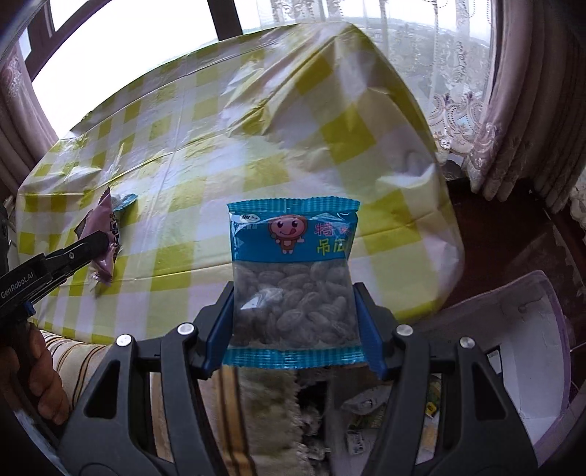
Question: Which is it for the glossy yellow-and-white checked plastic cloth near (302,111) to reach the blue packet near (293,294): farther from the camera, or closer to it?
Answer: closer

Question: To get the glossy yellow-and-white checked plastic cloth near (302,111) onto the blue packet, is the required image direction down or up?
Answer: down

Question: Quick check: is the blue packet less than 8 centimetres wide?
Answer: yes

